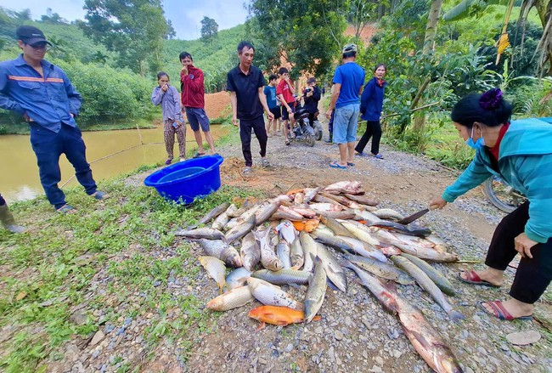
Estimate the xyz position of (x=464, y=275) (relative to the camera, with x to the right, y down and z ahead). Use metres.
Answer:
(1.75, 0.83, 2.18)

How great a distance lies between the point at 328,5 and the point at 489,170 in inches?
470

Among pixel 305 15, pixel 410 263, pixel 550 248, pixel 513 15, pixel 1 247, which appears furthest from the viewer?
pixel 513 15

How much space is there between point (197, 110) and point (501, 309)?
18.5ft

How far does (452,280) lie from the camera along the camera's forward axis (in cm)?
221

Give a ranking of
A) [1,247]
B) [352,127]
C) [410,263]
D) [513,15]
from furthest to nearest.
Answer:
[513,15]
[352,127]
[1,247]
[410,263]

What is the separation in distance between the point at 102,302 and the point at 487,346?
294 centimetres

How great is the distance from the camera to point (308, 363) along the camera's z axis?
1518mm

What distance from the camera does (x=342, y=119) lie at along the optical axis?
459 centimetres

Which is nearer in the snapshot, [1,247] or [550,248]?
[550,248]

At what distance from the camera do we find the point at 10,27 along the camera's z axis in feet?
98.2

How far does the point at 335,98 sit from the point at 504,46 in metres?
2.75

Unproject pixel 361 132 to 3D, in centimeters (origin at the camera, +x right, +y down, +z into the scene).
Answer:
(300, -191, 824)

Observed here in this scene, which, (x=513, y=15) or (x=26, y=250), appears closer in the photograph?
(x=26, y=250)

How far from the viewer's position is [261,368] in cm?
149

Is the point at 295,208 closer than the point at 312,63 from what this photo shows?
Yes

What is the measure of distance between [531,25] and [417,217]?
19654 mm

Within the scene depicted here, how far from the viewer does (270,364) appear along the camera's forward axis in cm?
151

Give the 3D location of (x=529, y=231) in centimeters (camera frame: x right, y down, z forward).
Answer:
(152, 27, 141)

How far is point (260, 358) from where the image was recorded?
154 centimetres

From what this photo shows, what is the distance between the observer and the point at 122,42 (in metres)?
30.7

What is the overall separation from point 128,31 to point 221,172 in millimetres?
38169

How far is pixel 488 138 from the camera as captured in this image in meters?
1.52
